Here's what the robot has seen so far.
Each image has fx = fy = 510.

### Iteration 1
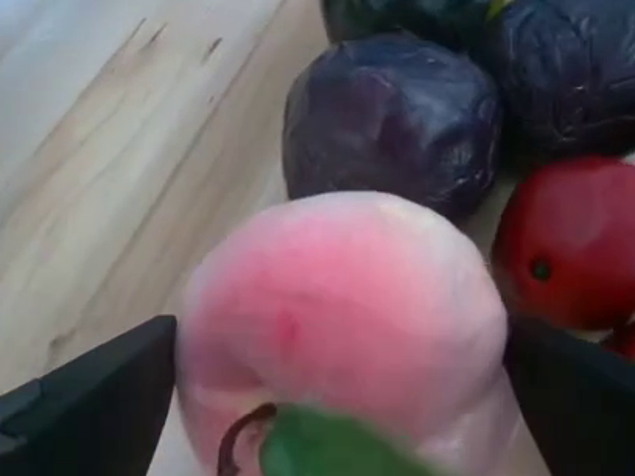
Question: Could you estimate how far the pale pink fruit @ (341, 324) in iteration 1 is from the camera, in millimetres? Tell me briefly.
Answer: Maybe 89 mm.


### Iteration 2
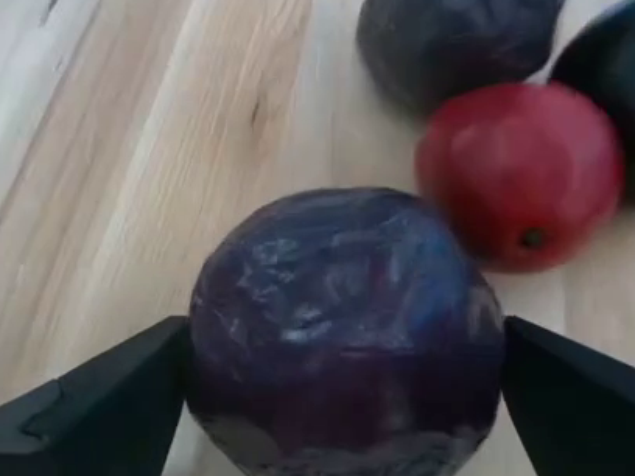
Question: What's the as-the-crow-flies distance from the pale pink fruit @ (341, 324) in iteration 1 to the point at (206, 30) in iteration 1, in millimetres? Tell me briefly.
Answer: About 174 mm apart.

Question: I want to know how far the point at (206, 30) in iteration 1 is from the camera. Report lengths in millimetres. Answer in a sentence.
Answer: I'd estimate 218 mm.

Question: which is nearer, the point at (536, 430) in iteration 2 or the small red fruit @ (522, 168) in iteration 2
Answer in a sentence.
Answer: Pretty sure it's the point at (536, 430) in iteration 2.

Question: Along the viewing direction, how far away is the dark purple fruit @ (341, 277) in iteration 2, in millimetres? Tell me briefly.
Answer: Somewhere near 84 mm.

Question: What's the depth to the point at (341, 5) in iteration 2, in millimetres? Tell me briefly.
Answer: Close to 191 mm.

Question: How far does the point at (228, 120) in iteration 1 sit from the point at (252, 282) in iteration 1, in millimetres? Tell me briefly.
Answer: Looks like 116 mm.

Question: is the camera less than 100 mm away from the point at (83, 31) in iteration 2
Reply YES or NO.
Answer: NO

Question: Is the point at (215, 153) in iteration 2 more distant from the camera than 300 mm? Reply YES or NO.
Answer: NO

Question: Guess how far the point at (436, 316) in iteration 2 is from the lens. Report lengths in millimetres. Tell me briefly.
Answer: Looks like 84 mm.

